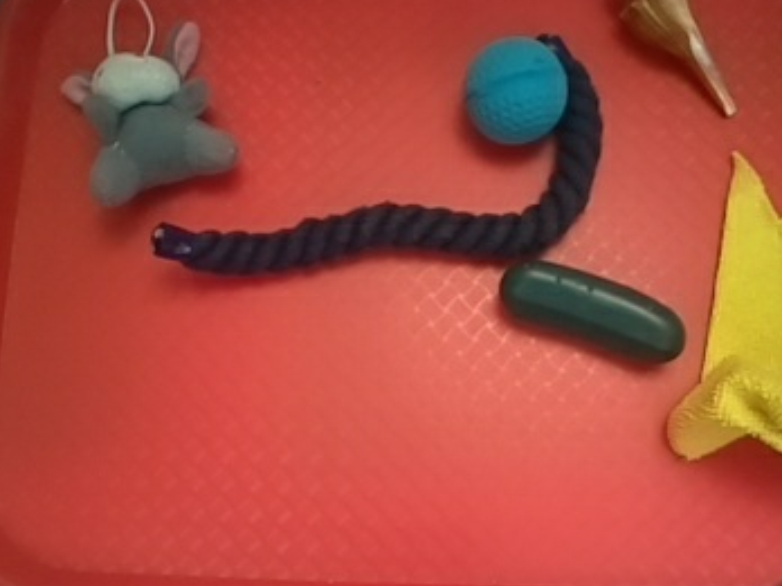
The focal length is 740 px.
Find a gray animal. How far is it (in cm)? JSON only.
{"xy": [135, 99], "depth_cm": 27.3}
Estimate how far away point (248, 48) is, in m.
0.307
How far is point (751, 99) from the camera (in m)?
0.304
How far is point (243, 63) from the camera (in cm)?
30.7
